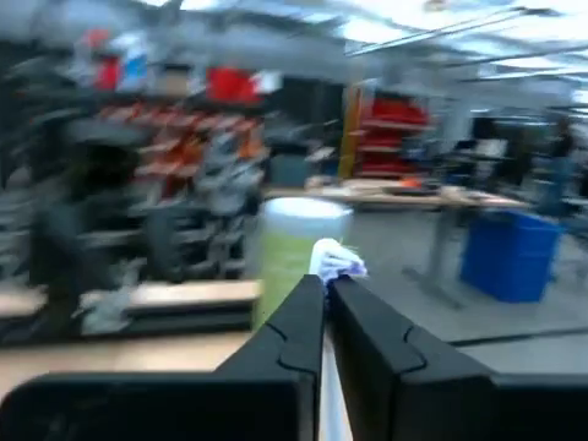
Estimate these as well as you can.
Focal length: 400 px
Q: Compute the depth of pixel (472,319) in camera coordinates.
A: About 264 centimeters.
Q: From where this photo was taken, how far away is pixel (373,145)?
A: About 501 centimeters.
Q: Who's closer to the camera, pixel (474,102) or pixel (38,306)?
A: Pixel (38,306).
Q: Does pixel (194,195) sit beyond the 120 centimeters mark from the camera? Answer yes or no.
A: Yes.
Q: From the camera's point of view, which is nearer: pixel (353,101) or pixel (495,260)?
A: Pixel (495,260).
